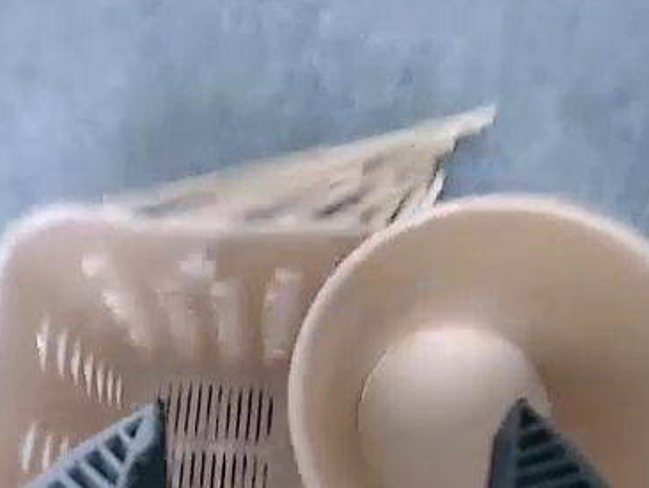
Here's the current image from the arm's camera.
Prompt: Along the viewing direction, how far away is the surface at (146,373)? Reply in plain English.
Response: 0.285 m from the camera.

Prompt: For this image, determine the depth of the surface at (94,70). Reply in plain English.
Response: Around 0.307 m.

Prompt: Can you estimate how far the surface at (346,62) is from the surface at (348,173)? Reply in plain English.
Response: Approximately 0.044 m.

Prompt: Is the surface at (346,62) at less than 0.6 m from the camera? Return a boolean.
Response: True

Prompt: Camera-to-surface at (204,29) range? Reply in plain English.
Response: It's about 0.316 m away.

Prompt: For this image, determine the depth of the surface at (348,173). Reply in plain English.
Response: 0.313 m from the camera.

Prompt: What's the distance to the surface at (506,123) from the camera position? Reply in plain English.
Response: The camera is 0.326 m from the surface at (506,123).

